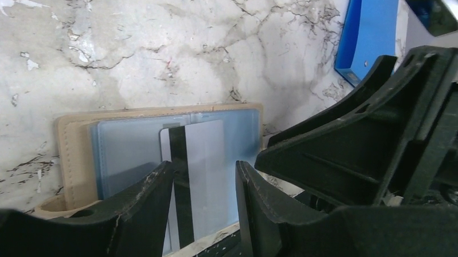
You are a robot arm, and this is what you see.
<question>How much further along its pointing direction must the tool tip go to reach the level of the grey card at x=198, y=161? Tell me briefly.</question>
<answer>About 18 millimetres, forward only.</answer>
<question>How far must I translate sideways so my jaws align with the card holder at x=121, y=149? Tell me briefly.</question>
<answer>It comes to 48 millimetres to the left.</answer>
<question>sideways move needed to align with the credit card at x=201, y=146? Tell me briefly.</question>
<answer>That's 4 millimetres to the left.</answer>
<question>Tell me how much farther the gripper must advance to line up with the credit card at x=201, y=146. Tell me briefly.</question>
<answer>26 millimetres in the pointing direction.</answer>
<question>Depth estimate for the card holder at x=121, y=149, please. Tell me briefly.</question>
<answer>That's 142 millimetres.</answer>
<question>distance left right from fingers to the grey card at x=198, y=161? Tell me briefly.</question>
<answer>Approximately 6 millimetres to the left.</answer>
